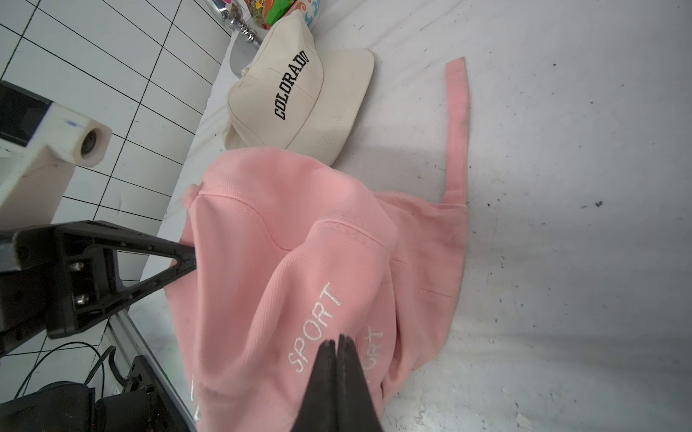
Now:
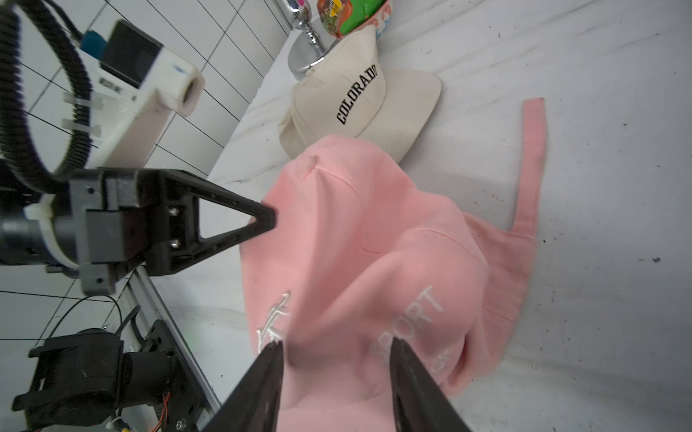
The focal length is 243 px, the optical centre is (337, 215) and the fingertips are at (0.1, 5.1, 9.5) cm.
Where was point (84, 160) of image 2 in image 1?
out of view
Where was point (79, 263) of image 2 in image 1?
out of view
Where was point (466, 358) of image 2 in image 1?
[401, 347]
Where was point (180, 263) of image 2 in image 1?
[90, 319]
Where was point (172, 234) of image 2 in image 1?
[77, 290]
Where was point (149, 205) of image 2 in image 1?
[39, 265]
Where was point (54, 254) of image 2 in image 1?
out of view
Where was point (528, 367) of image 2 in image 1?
[485, 342]
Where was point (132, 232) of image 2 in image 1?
[19, 297]
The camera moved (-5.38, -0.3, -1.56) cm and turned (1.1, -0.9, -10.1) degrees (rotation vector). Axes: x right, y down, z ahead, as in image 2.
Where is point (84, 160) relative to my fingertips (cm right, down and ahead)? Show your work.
Match in image 1: out of view, so can't triangulate
Depth by eye ≈ 15.4 cm
Right of the camera ≈ -16.1 cm
Down from the camera ≈ -3.3 cm
From the fingertips = (right, down, depth) − fingertips = (-16.1, -3.3, 15.4) − (0.1, 5.1, 9.5) = (-16.2, -8.4, 5.9) cm
Between the fingers? no
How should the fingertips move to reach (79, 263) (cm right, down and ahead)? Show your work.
Match in image 1: out of view, so can't triangulate
Depth by eye ≈ 13.3 cm
Right of the camera = (x − centre x) × depth ÷ focal length = (79 − 337) × 13.3 ÷ 243 = -14.1 cm
Down from the camera = (y − centre y) × depth ÷ focal length = (263 − 215) × 13.3 ÷ 243 = 2.6 cm
From the fingertips = (right, down, depth) − fingertips = (-14.1, 2.6, 13.3) − (0.1, 5.1, 9.5) = (-14.2, -2.5, 3.8) cm
Between the fingers? no
